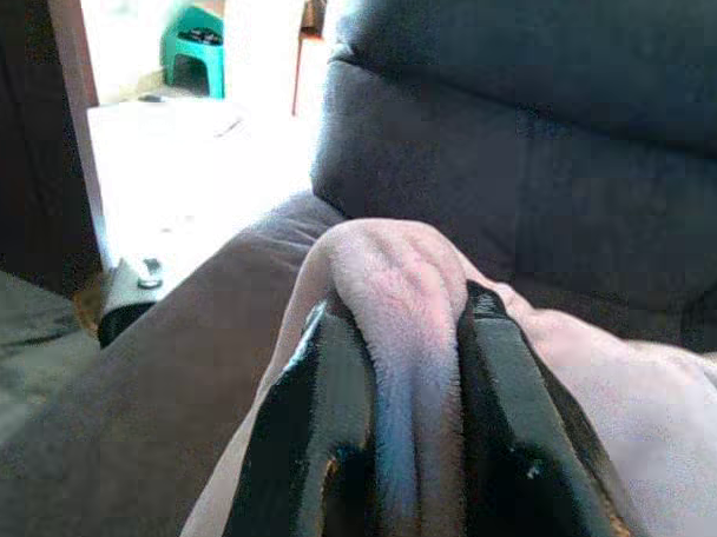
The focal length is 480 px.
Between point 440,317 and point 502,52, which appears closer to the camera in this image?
point 440,317

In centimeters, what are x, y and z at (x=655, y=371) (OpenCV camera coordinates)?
(6.6, 2.3, 10.3)

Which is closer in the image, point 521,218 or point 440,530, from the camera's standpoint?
point 440,530

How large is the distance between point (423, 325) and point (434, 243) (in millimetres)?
24

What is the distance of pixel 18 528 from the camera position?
25.9 cm

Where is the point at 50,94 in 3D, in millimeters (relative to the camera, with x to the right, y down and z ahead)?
(-547, -309, 849)

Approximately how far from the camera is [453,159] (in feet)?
1.815

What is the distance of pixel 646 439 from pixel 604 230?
51.8 cm

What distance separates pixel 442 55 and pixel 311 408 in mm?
558

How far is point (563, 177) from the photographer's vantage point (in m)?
0.546

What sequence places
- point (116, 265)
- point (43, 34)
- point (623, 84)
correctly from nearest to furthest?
point (623, 84)
point (43, 34)
point (116, 265)

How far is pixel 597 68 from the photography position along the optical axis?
504 mm

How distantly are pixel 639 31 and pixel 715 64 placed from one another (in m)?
0.085

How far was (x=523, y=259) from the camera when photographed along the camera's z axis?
566 mm

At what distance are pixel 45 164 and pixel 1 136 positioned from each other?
0.103 meters

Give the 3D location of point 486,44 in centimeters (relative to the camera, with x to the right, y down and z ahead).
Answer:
(14.2, -25.0, 52.1)

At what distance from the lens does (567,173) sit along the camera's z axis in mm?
545

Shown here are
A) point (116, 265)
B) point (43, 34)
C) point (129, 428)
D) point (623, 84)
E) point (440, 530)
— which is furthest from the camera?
point (116, 265)

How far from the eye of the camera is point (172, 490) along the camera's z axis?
0.290m

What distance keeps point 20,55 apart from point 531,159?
869mm

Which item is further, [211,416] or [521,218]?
[521,218]

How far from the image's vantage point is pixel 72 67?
82.7 centimetres

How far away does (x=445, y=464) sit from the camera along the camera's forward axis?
2.60 inches
